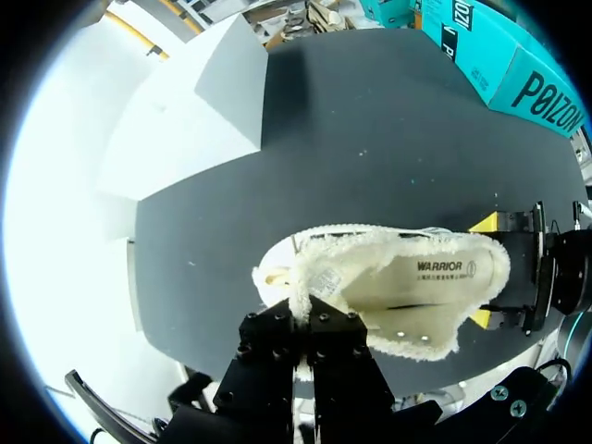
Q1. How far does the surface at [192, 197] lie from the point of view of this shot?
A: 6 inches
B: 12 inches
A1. B

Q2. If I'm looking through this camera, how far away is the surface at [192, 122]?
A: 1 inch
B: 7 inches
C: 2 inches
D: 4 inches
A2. B

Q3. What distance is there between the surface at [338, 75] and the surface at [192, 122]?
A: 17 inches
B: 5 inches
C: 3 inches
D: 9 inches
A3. D

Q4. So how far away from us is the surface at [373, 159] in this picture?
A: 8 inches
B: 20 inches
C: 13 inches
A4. A

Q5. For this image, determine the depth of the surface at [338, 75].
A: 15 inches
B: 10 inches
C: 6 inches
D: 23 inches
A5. B

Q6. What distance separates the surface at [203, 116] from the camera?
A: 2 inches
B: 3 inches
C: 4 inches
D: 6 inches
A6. D

